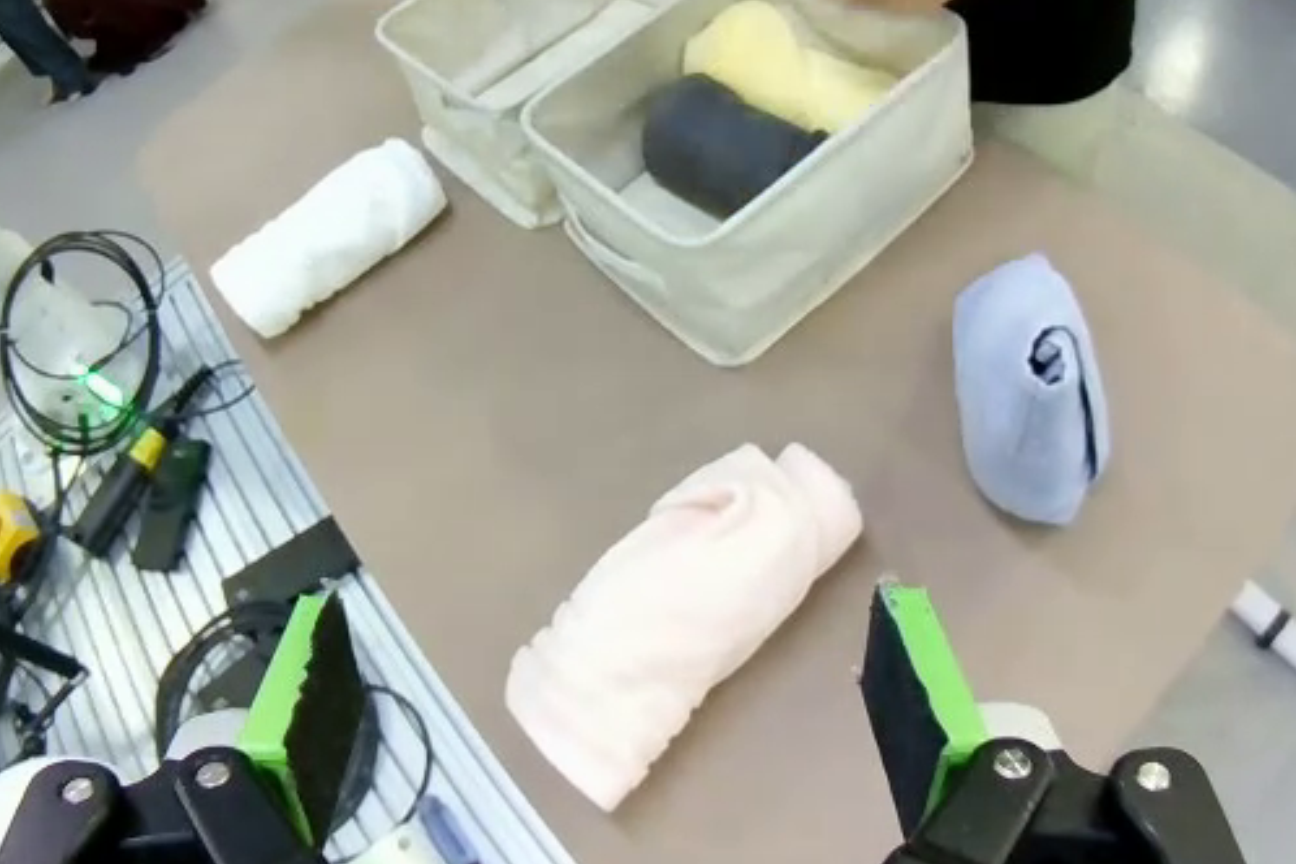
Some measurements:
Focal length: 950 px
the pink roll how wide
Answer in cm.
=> 10.0 cm
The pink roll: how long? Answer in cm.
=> 23.4 cm
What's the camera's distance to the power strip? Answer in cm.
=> 94.0 cm
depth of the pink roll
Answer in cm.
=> 50.1 cm
